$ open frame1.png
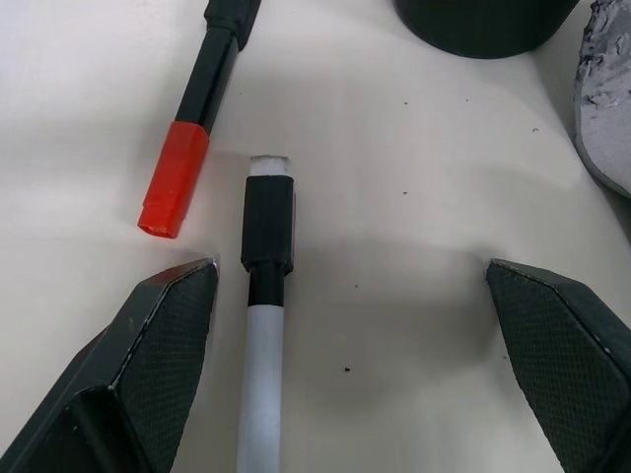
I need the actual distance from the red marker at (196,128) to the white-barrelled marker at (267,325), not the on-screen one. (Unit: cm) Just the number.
5.8
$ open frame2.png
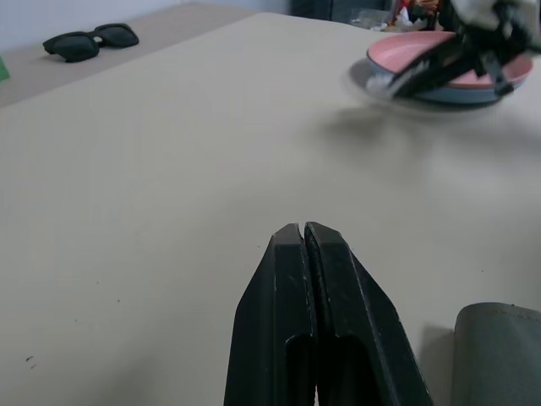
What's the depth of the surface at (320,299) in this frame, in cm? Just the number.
6.5
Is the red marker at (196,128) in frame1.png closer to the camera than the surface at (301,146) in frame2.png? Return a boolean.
true
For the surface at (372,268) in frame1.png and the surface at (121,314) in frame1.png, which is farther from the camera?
surface at (372,268) in frame1.png
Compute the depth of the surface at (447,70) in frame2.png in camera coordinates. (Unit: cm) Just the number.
28.8
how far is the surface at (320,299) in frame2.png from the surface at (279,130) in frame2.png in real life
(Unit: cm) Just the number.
28.2
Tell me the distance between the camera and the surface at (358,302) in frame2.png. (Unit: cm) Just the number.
6.3
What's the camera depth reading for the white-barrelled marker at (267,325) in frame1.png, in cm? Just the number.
8.9
